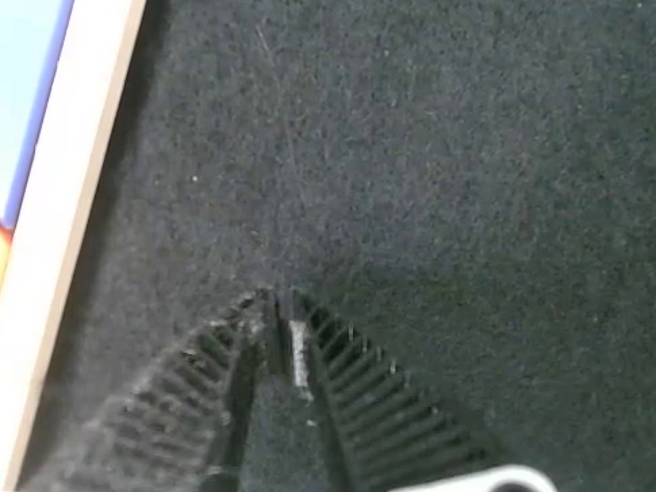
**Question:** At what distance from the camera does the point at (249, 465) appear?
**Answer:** 142 millimeters.

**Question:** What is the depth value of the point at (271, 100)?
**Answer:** 132 millimeters.

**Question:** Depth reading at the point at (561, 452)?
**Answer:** 147 millimeters.

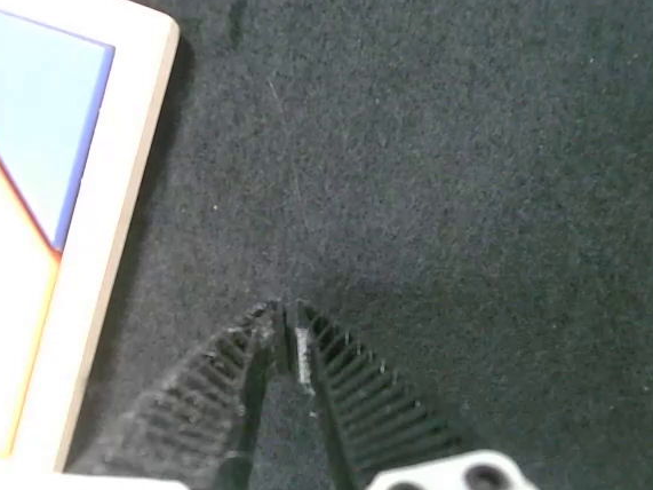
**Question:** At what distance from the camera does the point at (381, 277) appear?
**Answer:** 138 millimeters.

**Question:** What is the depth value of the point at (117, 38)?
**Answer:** 125 millimeters.

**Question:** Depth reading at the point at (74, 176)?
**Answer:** 128 millimeters.

